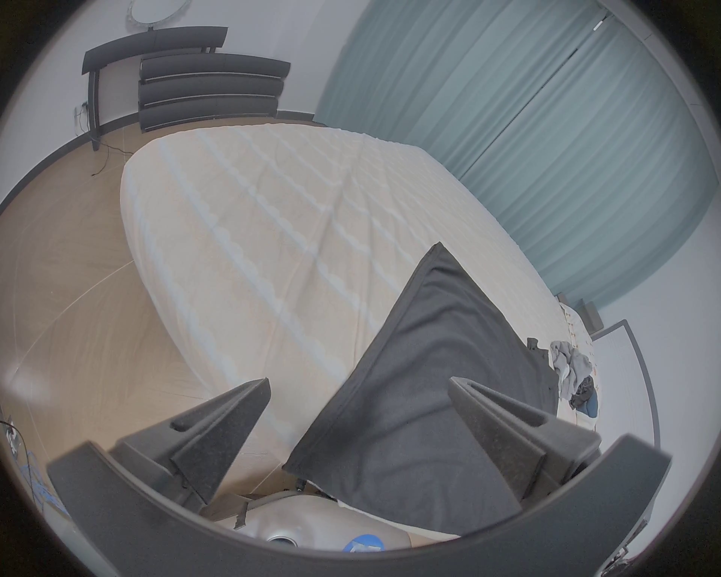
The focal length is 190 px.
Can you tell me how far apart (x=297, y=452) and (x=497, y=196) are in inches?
67.88

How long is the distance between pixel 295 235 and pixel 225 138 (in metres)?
0.281

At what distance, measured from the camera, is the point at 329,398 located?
6.64 inches

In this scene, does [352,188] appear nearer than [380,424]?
No

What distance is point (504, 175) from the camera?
3.533 feet

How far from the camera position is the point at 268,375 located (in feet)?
0.507

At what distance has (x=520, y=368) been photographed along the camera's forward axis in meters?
0.337

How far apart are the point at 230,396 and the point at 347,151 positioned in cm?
58.2

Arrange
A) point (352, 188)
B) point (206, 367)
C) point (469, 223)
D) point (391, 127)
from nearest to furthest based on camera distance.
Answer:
point (206, 367) → point (352, 188) → point (469, 223) → point (391, 127)

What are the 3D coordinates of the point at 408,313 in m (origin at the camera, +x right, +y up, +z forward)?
(0.067, -0.034, 0.260)

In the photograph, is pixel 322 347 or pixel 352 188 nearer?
pixel 322 347

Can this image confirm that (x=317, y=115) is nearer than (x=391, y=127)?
No

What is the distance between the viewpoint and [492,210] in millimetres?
1252

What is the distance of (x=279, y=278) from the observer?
0.203 m

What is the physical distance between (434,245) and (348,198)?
200 mm

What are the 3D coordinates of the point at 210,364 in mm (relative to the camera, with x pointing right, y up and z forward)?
(-138, -70, 147)

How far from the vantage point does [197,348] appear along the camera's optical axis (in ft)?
0.486

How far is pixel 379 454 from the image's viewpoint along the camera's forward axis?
0.154 metres

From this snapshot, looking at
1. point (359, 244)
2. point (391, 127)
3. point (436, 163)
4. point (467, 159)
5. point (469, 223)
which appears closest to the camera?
point (359, 244)

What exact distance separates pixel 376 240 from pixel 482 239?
0.528 meters

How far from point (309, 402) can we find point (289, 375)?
0.100 ft

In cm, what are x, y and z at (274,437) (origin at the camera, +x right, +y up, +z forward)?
(-7.6, -13.3, 14.1)

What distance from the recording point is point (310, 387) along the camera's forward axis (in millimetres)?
165
